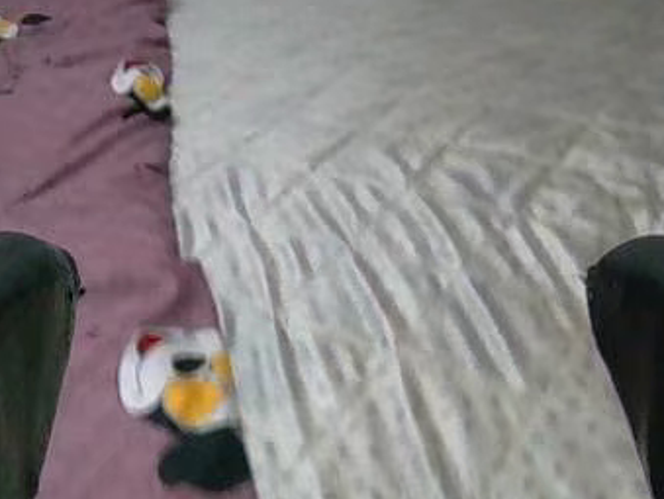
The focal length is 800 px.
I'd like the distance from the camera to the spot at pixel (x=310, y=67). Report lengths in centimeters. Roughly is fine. ~92 centimeters
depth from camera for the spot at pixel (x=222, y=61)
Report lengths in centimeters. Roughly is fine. ~96 centimeters
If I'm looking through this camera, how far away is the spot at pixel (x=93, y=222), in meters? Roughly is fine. ~0.62 meters
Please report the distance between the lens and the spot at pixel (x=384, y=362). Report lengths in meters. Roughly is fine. ~0.52 meters
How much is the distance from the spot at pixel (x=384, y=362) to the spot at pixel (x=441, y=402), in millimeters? ~47 millimeters
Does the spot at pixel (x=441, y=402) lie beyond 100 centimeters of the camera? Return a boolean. False
